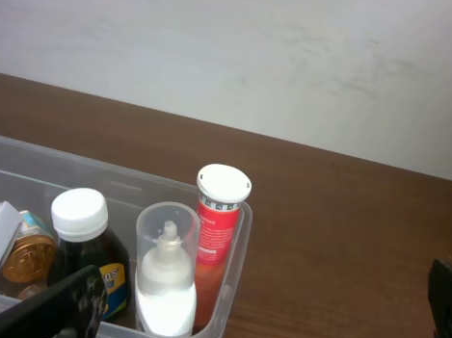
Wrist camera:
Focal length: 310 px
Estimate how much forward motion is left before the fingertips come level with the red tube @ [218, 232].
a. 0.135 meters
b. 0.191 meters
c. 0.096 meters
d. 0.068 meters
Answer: c. 0.096 meters
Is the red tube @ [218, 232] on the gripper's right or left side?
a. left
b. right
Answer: a. left
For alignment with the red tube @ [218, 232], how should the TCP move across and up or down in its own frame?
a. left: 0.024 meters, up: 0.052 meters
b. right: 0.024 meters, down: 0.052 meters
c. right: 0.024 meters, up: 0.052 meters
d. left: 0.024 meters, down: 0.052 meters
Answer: d. left: 0.024 meters, down: 0.052 meters
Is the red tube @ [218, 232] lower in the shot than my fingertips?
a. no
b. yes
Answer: a. no
